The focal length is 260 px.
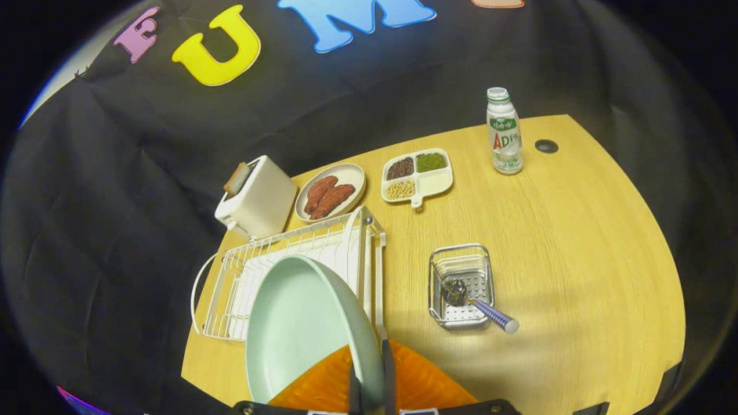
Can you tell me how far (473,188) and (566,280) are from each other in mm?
265

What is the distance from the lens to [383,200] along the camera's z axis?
1.827 ft

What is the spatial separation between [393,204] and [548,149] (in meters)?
0.379

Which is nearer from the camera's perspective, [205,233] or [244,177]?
[244,177]

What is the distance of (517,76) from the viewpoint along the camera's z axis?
1.823ft

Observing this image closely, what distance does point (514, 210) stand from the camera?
400mm

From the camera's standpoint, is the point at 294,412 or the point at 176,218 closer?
the point at 294,412

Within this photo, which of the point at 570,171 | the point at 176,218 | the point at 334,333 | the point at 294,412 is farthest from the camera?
the point at 176,218

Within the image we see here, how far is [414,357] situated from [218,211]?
0.601 meters

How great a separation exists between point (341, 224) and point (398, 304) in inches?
9.09

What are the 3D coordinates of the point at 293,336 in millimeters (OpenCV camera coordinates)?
(-71, 132, 198)

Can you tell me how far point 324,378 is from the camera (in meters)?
0.085

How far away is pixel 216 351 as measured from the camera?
456 mm

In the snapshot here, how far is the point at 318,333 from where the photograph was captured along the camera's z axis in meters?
0.176

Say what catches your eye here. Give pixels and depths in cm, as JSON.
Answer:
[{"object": "white toaster", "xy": [256, 196], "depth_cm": 57.9}, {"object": "plate", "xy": [302, 328], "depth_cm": 19.4}, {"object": "small white bottle", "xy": [504, 131], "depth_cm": 38.2}, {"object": "white divided tray", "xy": [417, 175], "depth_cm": 54.3}]

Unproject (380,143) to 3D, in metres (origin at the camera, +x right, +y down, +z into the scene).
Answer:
(0.035, -0.239, 0.811)

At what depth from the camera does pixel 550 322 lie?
0.251m

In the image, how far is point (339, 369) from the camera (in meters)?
0.093
